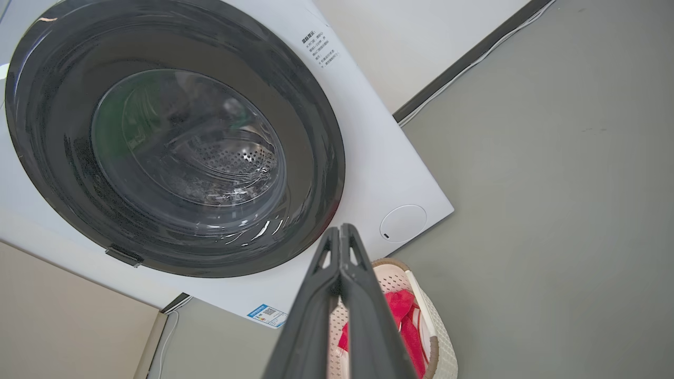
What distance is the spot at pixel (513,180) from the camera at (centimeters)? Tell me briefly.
Looks like 55.3cm.
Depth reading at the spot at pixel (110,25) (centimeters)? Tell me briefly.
The depth is 28.5cm.
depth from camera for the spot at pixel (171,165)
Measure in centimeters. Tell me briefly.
Around 45.5cm.
